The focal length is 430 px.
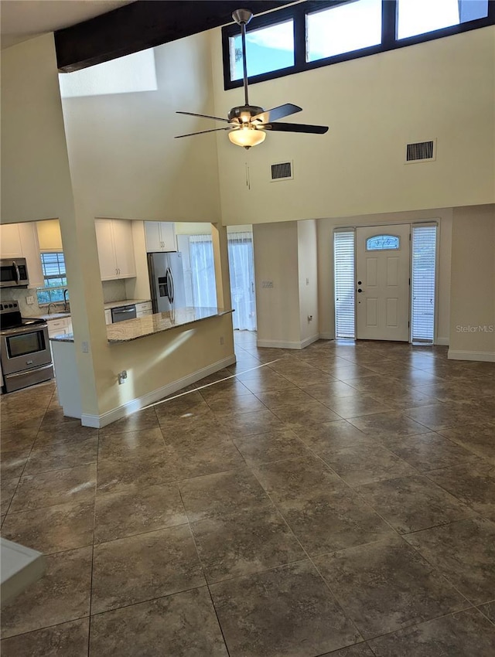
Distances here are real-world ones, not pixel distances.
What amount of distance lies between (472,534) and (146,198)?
434 cm

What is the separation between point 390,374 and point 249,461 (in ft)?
9.73

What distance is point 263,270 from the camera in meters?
7.52

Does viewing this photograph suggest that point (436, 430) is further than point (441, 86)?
No

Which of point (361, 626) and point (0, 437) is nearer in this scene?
point (361, 626)

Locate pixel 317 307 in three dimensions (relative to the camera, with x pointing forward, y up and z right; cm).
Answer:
(805, 39, 130)

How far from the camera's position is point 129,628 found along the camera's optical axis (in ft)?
6.79

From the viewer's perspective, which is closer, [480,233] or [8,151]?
[8,151]

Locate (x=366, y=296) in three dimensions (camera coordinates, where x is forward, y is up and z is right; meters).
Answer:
(7.77, 0.57, 2.14)

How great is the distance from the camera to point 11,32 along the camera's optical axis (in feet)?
12.2

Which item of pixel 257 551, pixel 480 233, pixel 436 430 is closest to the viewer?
pixel 257 551

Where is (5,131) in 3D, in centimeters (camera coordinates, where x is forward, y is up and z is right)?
(420, 191, -234)

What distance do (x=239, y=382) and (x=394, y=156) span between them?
3368 millimetres

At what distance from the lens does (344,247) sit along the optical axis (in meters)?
7.75

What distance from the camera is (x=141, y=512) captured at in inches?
118

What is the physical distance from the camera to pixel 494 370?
5777mm

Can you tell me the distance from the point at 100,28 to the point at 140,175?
153cm

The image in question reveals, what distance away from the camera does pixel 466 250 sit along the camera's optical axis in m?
6.02

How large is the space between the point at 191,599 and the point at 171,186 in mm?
4409

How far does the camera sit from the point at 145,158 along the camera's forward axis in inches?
193

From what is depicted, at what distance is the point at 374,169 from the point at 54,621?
16.9ft

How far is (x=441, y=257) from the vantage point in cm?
700

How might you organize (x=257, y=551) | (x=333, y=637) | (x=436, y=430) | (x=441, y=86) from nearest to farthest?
(x=333, y=637) → (x=257, y=551) → (x=436, y=430) → (x=441, y=86)
